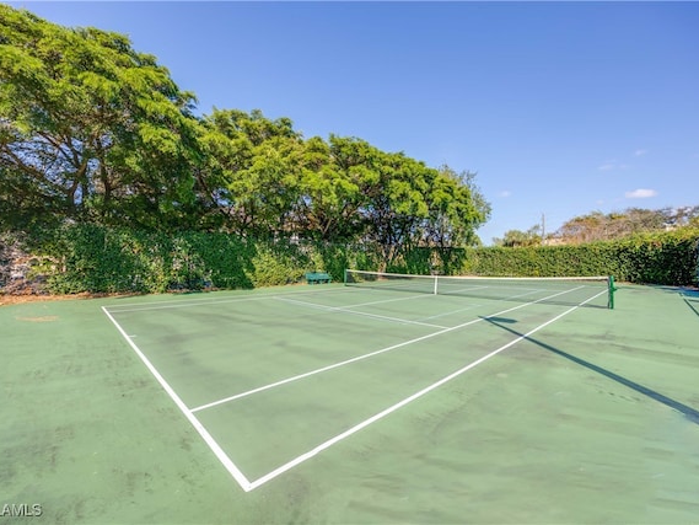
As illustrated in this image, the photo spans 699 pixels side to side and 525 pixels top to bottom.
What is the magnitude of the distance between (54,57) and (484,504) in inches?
642

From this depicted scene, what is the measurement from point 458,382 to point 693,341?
6.45 meters

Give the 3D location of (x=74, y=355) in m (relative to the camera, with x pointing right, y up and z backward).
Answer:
(-4.89, -1.65, -5.83)

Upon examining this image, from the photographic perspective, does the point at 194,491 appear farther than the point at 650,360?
No

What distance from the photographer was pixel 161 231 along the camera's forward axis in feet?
56.3

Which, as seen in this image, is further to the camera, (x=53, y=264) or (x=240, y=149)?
(x=240, y=149)

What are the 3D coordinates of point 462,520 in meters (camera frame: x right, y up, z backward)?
(0.76, -1.74, -2.21)

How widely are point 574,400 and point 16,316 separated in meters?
13.2

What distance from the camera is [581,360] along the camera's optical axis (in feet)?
19.0

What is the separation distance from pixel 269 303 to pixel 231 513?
10587 mm

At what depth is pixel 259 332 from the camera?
7681mm

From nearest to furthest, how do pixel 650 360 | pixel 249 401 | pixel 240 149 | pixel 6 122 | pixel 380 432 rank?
pixel 380 432, pixel 249 401, pixel 650 360, pixel 6 122, pixel 240 149

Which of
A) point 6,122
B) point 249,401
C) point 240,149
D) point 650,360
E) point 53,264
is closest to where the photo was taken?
point 249,401

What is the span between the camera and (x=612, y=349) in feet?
21.4

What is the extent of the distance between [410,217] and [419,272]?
18.9ft

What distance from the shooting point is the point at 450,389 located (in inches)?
176

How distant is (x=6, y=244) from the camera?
1164 cm

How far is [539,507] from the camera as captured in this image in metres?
2.31

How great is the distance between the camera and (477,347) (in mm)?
6551

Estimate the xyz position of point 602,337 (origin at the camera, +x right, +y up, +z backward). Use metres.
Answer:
(5.83, -1.72, -7.55)

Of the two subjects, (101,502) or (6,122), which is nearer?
(101,502)

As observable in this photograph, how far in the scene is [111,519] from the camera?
2223mm

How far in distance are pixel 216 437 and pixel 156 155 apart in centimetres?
1298
